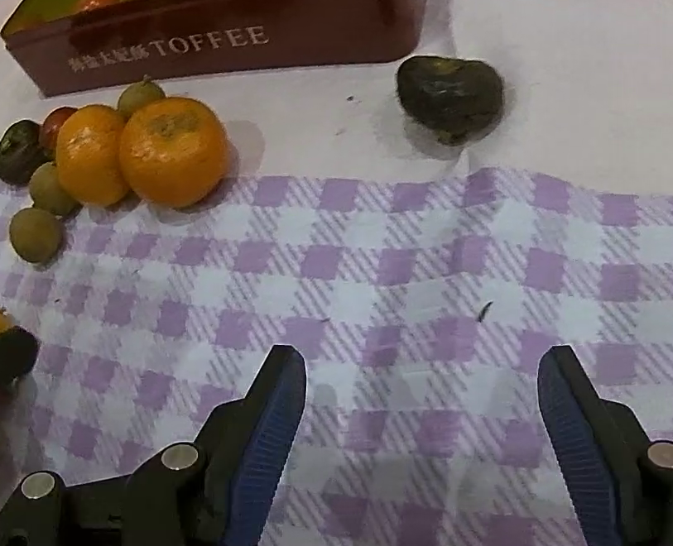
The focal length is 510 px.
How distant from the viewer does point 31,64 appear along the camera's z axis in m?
0.234

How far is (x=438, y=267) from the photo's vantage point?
0.154 metres

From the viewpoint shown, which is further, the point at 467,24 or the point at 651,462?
the point at 467,24

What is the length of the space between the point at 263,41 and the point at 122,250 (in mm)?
104

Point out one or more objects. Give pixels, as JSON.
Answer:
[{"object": "small red fruit", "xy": [96, 0]}]

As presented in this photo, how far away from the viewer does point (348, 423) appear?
0.145 metres

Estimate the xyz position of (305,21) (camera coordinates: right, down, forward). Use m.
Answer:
(-0.015, -0.100, 0.186)

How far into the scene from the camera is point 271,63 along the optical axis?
210 mm

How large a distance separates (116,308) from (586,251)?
16.9 cm

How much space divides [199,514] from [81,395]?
0.127 meters

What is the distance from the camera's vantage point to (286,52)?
0.203 m

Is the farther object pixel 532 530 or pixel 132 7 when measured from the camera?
pixel 132 7

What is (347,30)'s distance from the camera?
0.611ft

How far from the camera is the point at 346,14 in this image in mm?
179

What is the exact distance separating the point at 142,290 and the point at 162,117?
0.209ft

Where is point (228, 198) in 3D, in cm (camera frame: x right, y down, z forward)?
(-4.2, -2.7, 18.9)

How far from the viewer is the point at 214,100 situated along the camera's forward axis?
215 mm

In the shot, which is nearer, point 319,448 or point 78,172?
point 319,448
